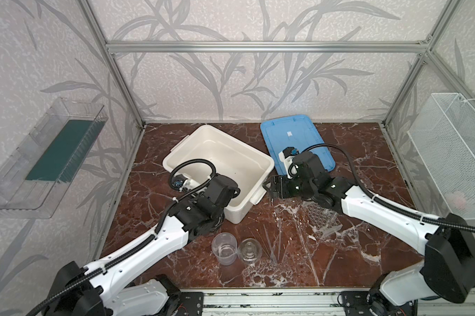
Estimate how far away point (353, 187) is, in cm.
59.3
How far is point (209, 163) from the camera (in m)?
0.643
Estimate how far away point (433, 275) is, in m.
0.454
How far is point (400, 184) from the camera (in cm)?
102.6
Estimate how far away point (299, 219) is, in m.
0.927
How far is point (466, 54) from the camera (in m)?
0.832
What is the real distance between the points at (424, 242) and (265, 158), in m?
0.525
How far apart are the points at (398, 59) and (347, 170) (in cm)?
48.8
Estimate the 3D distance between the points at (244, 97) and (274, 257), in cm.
68.2
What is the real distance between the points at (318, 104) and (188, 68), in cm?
60.7
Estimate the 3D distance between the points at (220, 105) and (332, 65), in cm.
52.0
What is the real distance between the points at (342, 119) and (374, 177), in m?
0.355
